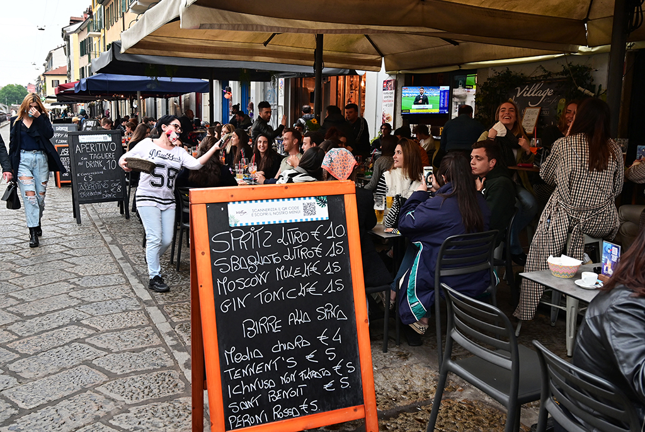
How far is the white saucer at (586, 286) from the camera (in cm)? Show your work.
Endpoints: (574, 282), (603, 284)
Real size ≈ 15.4 cm
Size in the image = sqrt((603 - 574)^2 + (284 - 282)^2) = 29 px
Focal length ≈ 550 px
Depth = focal length * real size / size in the image = 550 * 15.4 / 29 = 292.1 cm
